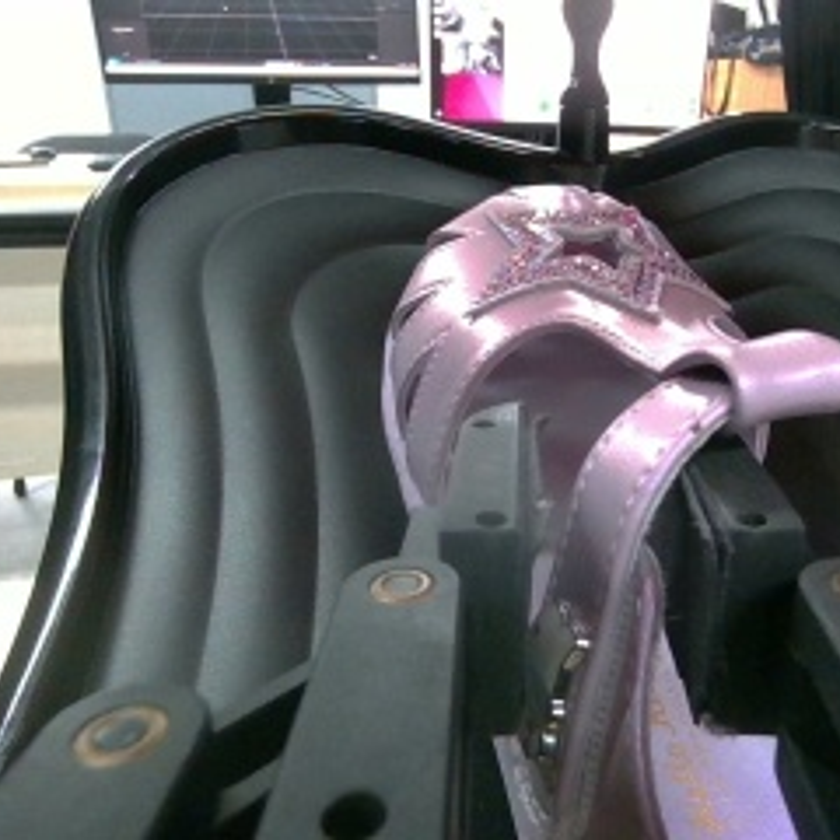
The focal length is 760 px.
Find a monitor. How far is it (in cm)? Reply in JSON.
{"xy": [278, 43], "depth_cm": 141.7}
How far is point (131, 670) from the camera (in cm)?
13.0
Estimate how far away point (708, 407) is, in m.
0.089
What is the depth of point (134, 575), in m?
0.142
